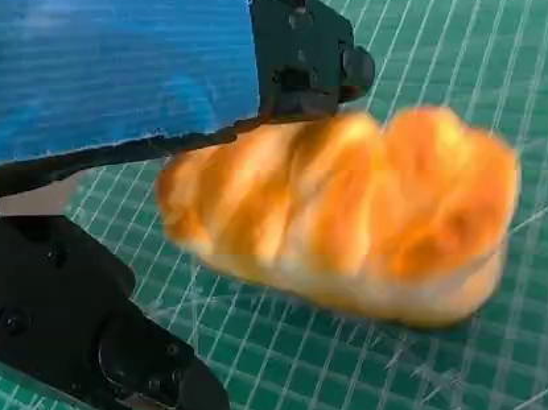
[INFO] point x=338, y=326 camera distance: 164 millimeters
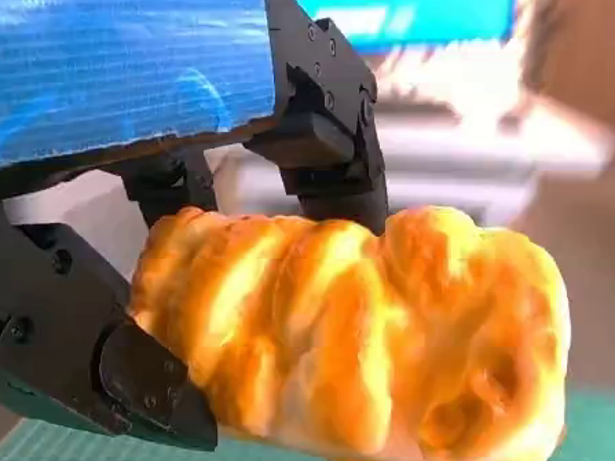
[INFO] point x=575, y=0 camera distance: 2452 millimeters
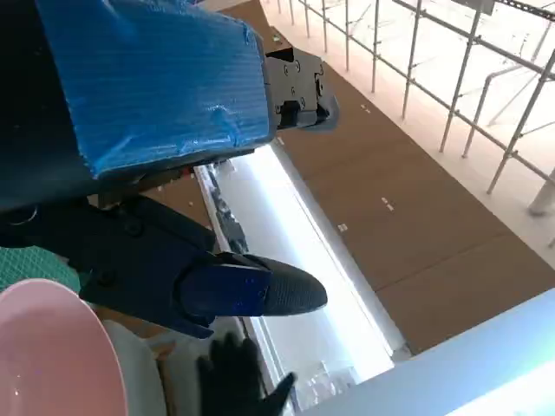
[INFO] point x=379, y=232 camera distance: 2115 millimeters
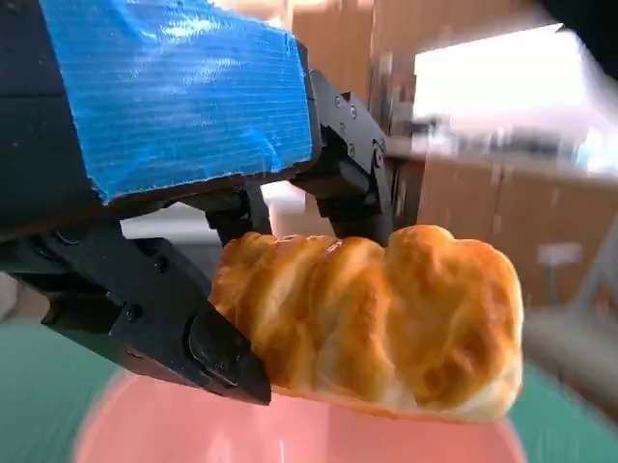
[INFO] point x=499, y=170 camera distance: 1997 millimeters
